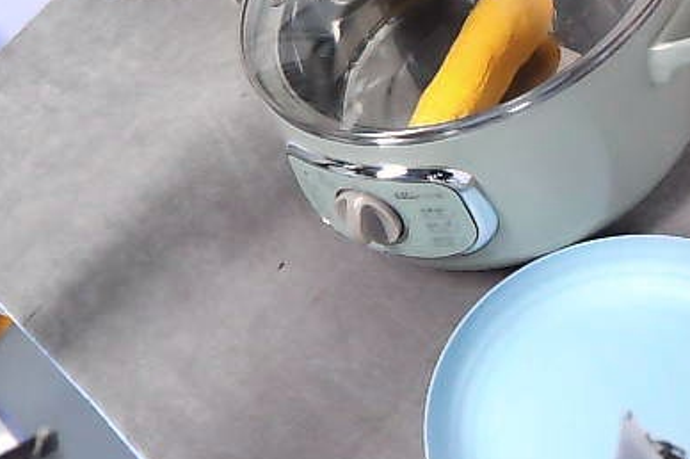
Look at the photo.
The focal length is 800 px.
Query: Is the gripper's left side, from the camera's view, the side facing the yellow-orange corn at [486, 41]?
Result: No.
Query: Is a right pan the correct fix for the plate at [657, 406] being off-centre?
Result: Yes.
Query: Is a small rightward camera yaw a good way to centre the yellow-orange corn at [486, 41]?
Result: Yes.
